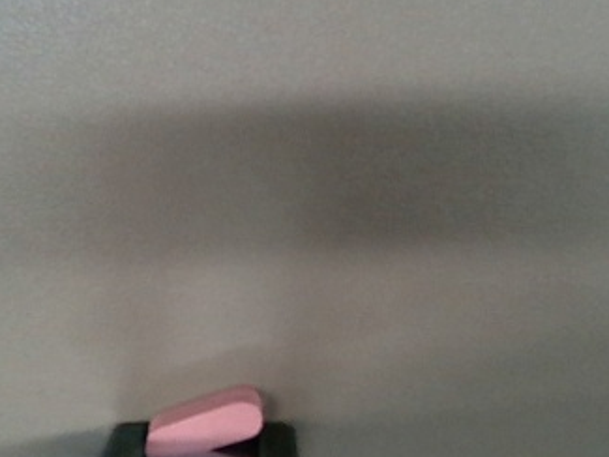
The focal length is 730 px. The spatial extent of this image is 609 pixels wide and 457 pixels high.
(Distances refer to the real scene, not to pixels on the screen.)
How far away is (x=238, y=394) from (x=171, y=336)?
0.061 feet

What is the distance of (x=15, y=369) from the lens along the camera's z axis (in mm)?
149

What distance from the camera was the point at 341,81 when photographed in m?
0.139

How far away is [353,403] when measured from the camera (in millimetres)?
158

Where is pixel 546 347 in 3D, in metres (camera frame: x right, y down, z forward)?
(0.051, 0.025, 0.158)

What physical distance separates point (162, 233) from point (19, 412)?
0.167 ft

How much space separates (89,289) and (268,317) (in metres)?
0.037

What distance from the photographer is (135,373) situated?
0.152 m

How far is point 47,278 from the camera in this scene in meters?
0.145

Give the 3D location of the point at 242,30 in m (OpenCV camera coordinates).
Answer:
(-0.012, -0.037, 0.135)

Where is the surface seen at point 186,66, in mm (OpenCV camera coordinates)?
(-23, -31, 136)

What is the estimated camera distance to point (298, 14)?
135mm

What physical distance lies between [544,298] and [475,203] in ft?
0.086

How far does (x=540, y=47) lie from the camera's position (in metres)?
0.141

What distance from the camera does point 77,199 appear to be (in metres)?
0.141

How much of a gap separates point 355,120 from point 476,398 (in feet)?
0.218

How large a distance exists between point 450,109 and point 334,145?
24 millimetres

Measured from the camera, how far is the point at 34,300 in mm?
146
